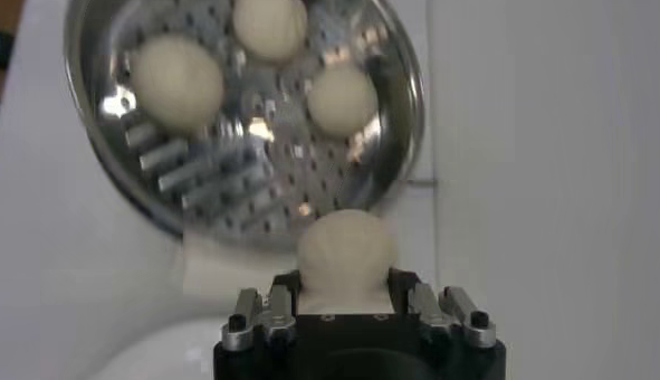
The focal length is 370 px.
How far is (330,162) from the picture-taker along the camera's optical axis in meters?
0.39

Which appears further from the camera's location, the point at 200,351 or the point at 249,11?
the point at 200,351

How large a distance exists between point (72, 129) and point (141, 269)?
0.602 feet

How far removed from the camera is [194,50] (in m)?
0.31

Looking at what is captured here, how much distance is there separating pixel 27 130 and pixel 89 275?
0.18 m

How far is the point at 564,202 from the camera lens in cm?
45.6

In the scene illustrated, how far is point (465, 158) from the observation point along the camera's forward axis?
600mm

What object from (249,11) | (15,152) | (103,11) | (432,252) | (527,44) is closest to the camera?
(103,11)

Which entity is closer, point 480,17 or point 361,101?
point 361,101

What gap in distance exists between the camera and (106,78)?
0.31 meters

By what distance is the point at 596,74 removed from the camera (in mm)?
441

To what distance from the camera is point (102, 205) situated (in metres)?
0.42

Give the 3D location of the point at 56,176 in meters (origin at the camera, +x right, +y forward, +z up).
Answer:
(-0.310, 0.412, 0.016)

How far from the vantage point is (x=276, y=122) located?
1.230 ft

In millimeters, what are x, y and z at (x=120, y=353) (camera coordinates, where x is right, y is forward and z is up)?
(-219, 378, -171)

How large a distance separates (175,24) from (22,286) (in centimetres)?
31.5

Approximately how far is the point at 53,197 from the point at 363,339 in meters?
0.41

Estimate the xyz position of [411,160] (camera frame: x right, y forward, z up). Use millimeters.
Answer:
(78, 355, 28)

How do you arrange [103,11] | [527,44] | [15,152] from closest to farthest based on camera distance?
[103,11] → [15,152] → [527,44]

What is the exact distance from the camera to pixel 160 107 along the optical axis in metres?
0.30

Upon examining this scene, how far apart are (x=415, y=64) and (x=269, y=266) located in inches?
9.67

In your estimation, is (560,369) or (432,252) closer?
(560,369)

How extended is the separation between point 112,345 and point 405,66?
17.26 inches
